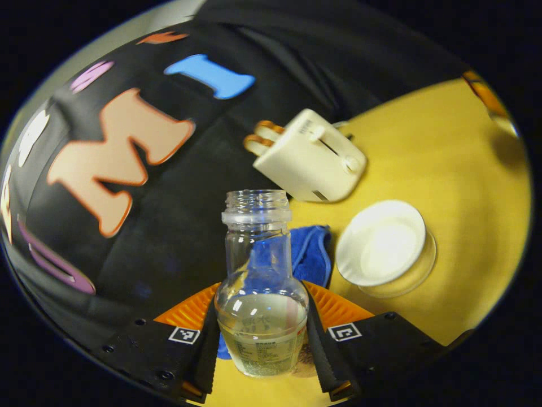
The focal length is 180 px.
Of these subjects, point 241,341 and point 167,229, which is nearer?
point 241,341

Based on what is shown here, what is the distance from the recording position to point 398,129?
34.6cm

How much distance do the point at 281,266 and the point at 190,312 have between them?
0.07 metres

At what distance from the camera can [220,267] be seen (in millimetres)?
412

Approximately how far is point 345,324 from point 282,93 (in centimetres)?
62.4

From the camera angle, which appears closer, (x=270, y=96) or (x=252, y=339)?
(x=252, y=339)

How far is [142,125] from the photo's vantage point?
34.6 cm

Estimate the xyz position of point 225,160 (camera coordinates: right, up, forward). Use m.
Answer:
(-0.118, 0.129, 0.448)

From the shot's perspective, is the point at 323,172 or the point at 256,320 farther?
the point at 323,172

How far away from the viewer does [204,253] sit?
394 millimetres

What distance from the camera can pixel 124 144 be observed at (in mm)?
319

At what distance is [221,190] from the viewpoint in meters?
0.43

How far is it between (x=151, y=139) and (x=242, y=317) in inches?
18.76

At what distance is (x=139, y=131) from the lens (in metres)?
0.34

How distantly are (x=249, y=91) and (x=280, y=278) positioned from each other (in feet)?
1.86

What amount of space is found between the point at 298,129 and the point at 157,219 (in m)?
0.37

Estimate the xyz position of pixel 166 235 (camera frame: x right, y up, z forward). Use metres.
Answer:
(-0.238, -0.082, 0.356)

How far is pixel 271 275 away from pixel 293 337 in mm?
52

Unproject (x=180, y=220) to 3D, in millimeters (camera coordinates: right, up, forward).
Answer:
(-207, -45, 378)

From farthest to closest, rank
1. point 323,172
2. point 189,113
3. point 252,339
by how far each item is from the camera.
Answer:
point 189,113
point 323,172
point 252,339

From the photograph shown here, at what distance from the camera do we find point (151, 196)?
35.9cm

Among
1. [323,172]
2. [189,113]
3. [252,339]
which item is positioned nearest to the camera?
[252,339]

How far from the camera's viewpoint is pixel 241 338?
0.08m
